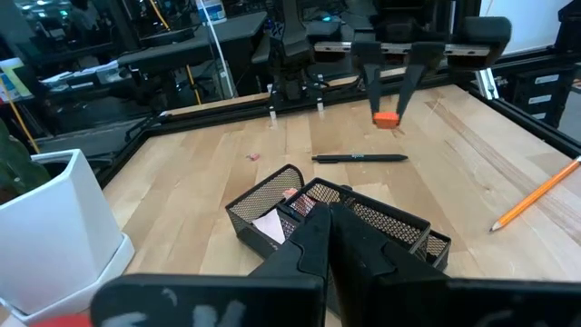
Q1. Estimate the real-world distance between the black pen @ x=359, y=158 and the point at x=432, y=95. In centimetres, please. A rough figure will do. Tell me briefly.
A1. 29 centimetres or so.

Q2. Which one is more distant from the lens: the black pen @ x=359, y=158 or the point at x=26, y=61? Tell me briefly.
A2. The point at x=26, y=61 sits farther back.

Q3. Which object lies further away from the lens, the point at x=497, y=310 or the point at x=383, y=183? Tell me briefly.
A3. The point at x=383, y=183, by depth.

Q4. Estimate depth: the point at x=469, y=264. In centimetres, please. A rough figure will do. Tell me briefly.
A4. Somewhere near 28 centimetres.

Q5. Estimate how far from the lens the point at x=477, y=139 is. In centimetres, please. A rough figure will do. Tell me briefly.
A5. The camera is 45 centimetres from the point at x=477, y=139.

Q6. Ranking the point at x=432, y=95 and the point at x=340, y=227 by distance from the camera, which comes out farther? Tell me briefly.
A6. That would be the point at x=432, y=95.

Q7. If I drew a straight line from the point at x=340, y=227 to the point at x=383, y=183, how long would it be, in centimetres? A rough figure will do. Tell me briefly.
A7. It's about 34 centimetres.

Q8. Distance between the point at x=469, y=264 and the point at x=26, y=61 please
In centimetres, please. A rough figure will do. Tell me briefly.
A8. 255 centimetres

